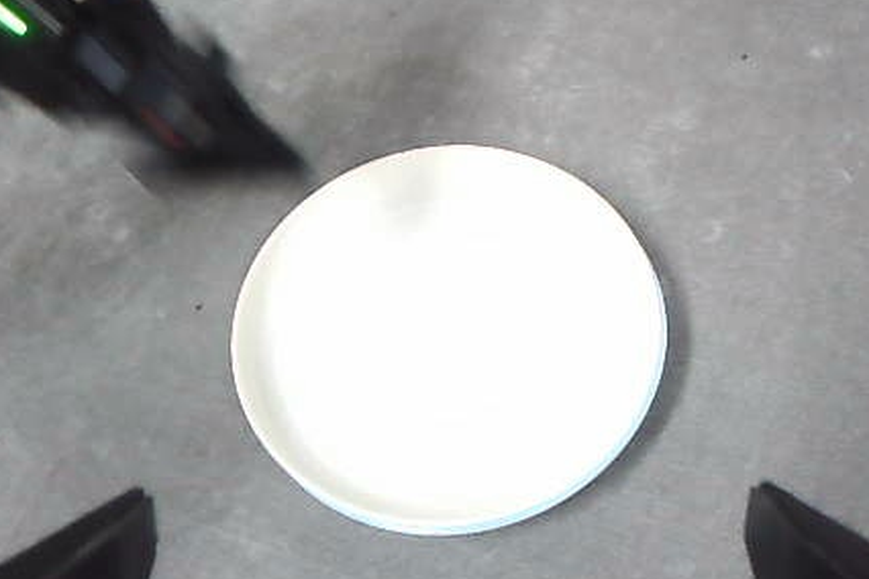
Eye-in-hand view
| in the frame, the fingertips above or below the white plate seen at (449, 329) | below |
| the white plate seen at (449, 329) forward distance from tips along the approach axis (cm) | 31.8 |
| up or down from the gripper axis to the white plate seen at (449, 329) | down |
